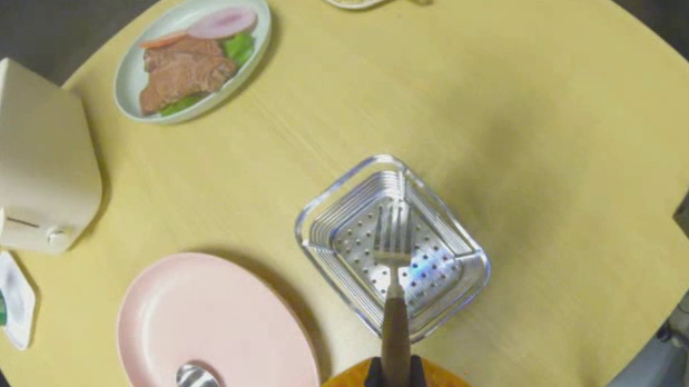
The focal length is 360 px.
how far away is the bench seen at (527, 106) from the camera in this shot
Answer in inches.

Looks like 11.8 in.

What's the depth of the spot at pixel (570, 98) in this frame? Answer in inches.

Depth: 11.6 in.

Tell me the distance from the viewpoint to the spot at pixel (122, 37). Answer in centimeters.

Depth: 42.0 cm.

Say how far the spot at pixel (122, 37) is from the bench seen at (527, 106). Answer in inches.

It comes to 21.6 in.

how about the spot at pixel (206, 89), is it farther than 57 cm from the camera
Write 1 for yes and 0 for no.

0

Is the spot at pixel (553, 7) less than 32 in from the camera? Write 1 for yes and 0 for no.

1

